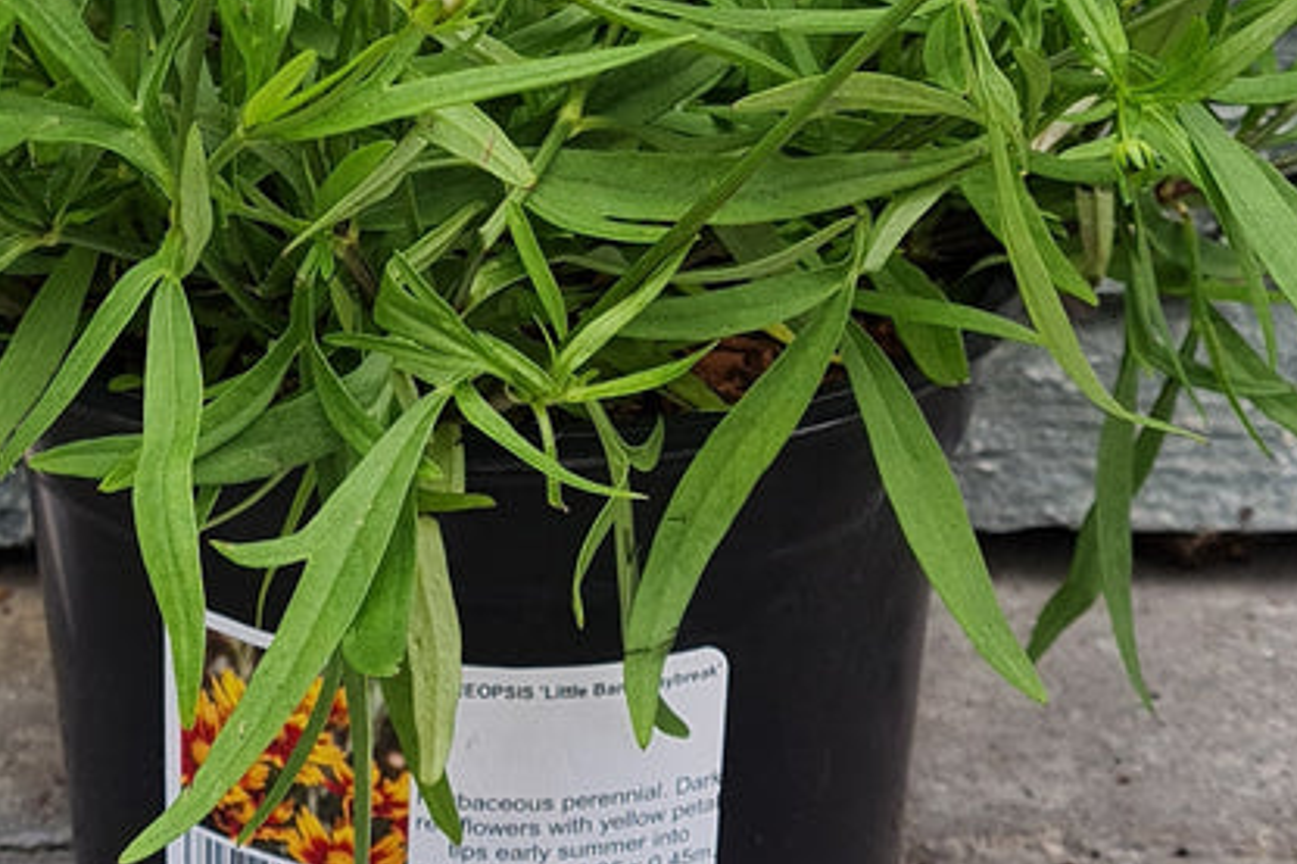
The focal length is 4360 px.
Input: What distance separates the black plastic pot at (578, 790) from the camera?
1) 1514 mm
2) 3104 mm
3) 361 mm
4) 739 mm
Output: 4
